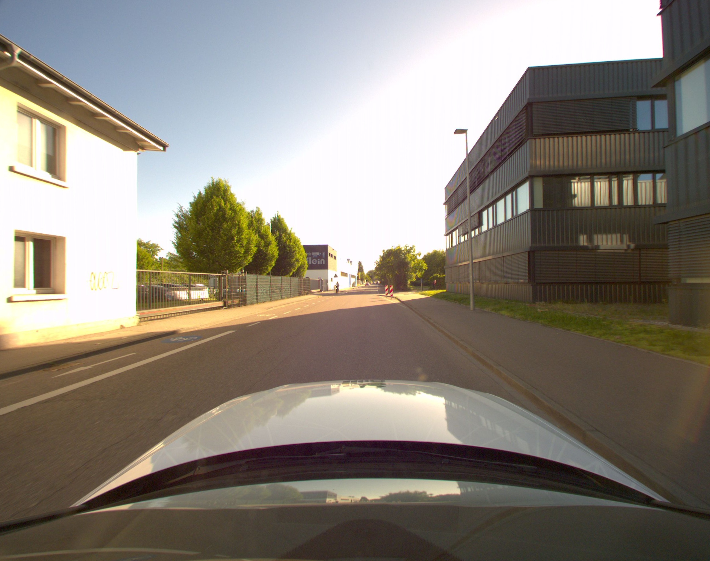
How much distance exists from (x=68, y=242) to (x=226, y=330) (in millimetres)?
4779

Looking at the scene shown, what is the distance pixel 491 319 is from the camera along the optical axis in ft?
31.7

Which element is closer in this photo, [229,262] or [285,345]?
[285,345]

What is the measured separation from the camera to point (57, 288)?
23.9 ft

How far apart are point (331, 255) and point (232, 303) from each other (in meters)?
36.3

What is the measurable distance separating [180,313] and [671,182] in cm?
1727

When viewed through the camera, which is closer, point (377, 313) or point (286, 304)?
point (377, 313)

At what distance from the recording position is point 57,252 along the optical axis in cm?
730

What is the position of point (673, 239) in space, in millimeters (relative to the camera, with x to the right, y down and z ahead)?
(7671, -961, 6493)

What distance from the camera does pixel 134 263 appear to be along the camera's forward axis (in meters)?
9.34

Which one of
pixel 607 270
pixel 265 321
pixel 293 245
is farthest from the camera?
pixel 293 245

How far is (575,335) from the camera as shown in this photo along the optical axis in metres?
6.60

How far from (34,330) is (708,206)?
15880 millimetres

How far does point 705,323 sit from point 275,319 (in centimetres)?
1293

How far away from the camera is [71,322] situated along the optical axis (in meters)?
7.40

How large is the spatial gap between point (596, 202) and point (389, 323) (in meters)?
11.7

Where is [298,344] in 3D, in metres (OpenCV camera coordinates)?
(-1.55, 1.64, 6.70)

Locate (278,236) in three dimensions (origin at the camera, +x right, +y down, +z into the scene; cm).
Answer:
(-786, -407, 2574)

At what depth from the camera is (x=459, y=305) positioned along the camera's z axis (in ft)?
51.3

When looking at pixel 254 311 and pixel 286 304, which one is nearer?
pixel 254 311

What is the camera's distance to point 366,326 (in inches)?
376

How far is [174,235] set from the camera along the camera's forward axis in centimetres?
1557

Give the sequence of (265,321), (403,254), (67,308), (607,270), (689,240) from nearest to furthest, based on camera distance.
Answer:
(689,240), (67,308), (265,321), (607,270), (403,254)
